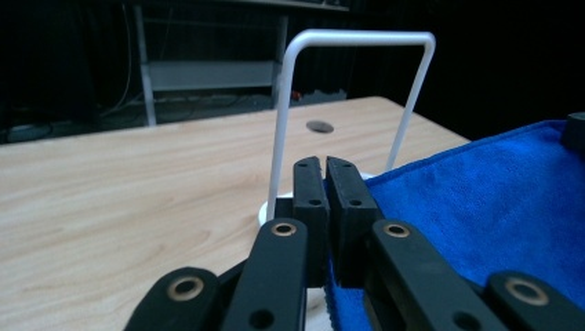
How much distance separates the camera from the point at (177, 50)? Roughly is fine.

1.8 metres

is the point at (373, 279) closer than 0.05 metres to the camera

Nope

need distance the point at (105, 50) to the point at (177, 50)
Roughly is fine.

0.4 metres

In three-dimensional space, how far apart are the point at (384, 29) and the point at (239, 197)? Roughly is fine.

1.3 metres

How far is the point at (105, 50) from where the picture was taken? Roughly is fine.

1.6 metres

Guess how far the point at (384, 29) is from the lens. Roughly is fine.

1.4 metres

